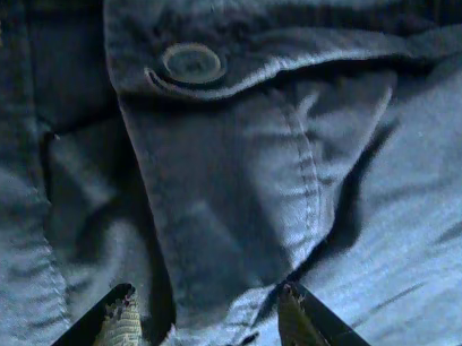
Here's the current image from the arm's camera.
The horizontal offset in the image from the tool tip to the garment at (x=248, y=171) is 1.1 centimeters to the right.
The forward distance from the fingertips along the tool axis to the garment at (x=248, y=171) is 1.8 centimeters.
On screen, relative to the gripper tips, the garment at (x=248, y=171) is higher.
